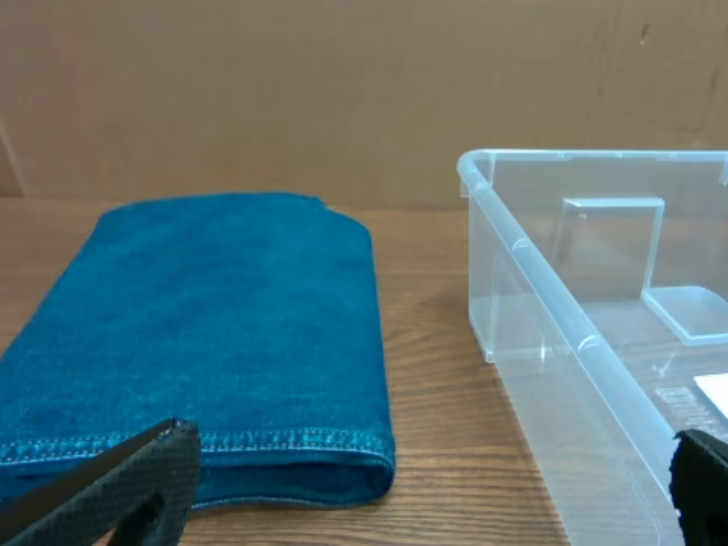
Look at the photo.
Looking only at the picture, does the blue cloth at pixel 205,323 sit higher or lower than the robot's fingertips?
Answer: higher
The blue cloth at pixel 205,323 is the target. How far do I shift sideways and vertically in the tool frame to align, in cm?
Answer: left: 14.1 centimetres, down: 8.8 centimetres
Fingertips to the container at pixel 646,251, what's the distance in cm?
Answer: 39.4 centimetres
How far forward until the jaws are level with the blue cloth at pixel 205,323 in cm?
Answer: 18.7 centimetres
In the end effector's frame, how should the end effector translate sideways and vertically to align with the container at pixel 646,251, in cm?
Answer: right: 18.8 centimetres, down: 10.1 centimetres
